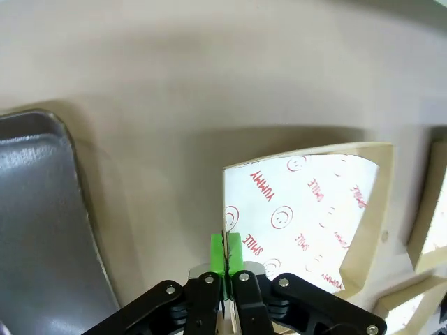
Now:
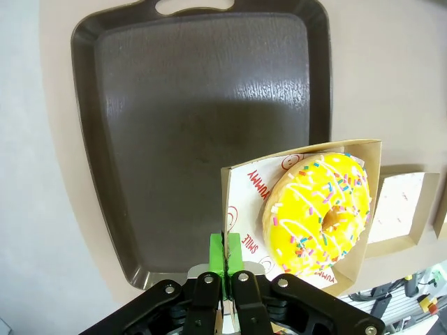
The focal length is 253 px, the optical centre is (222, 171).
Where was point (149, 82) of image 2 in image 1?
out of view
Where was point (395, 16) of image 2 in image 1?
[272, 85]
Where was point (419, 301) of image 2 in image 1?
out of view
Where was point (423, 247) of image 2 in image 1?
out of view
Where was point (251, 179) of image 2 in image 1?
moved
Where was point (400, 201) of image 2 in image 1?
out of view
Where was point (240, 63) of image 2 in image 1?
[13, 205]
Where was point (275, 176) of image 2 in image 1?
moved
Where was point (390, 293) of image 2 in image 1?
out of view
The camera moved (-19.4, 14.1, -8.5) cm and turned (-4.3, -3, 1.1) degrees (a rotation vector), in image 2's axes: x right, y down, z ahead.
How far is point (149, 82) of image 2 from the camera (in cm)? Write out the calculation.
Match in image 1: out of view, so can't triangulate
Depth by eye ≈ 26.7 cm
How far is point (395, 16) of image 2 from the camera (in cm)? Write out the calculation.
Match in image 1: (272, 85)
Lens distortion: too large to triangulate
Depth by eye ≈ 23.7 cm
